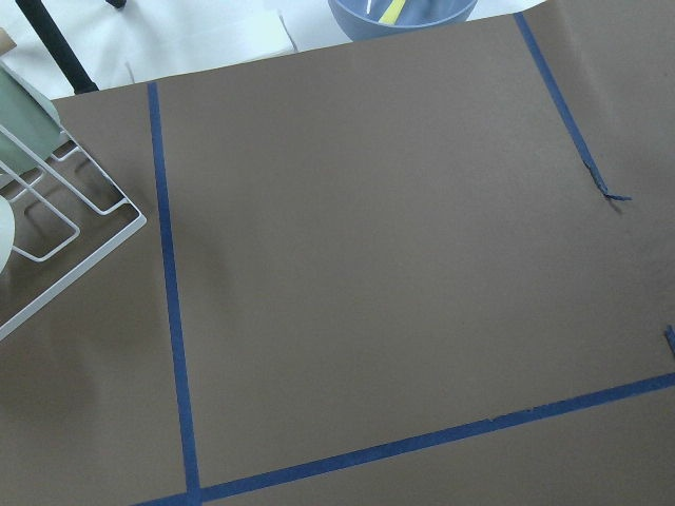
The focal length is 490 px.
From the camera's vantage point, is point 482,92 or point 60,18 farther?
point 60,18

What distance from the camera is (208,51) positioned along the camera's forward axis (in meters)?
0.65

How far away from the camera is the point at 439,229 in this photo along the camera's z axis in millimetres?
443

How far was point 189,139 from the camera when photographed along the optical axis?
48.1 centimetres

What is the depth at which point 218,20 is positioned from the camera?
0.67 meters

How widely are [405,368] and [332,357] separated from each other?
0.197 feet

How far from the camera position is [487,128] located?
1.577 feet

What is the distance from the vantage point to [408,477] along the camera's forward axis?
37.1 centimetres

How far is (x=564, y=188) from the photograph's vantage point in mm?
456

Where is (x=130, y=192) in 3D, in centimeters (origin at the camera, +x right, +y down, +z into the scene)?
(-19.5, -6.0, 46.0)

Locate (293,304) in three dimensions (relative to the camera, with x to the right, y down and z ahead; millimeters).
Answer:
(-38, 42, 421)

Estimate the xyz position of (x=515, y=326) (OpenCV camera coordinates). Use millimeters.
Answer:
(148, 59, 411)

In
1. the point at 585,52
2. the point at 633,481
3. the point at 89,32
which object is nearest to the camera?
the point at 633,481

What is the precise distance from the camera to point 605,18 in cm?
52.7

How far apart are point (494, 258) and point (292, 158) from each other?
20.9 cm

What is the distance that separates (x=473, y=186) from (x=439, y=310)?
126 millimetres

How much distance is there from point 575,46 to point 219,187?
0.40m

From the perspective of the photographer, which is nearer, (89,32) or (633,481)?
(633,481)

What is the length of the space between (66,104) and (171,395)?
31.8 cm

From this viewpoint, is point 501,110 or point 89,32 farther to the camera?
point 89,32

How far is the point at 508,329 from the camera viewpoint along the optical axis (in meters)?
0.41

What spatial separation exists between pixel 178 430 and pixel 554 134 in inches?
17.00

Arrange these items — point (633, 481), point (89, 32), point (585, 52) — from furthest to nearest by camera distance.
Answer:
point (89, 32), point (585, 52), point (633, 481)
